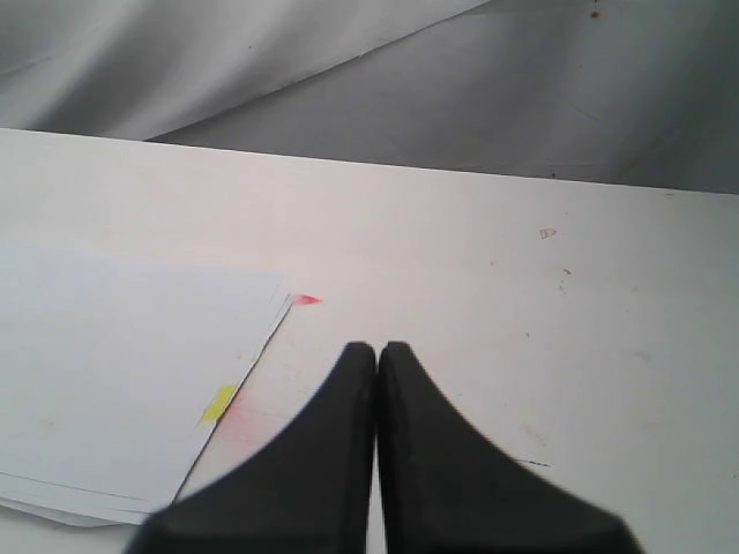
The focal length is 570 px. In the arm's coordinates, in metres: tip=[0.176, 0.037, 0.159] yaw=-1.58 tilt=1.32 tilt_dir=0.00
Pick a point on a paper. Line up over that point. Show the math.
Paper: pixel (117, 369)
Going straight down, the gripper lands: below the picture
Error right in the picture ≈ -0.168 m
Error up in the picture ≈ 0.193 m
Picture right, in the arm's axes = (cos(yaw), sin(yaw)) = (cos(-1.58), sin(-1.58)) = (-0.009, -1.000)
Picture up, in the arm's axes = (-sin(yaw), cos(yaw)) = (1.000, -0.009)
Move = error right × picture right + error up × picture up = -0.168 × (-0.009, -1.000) + 0.193 × (1.000, -0.009) = (0.195, 0.166) m
Target = tip + move = (0.176, 0.037) + (0.195, 0.166) = (0.371, 0.203) m
Length of the move = √(0.195² + 0.166²) = 0.256 m
Lined up before moving (within 0.02 m)? 0.256 ≥ 0.02, so no
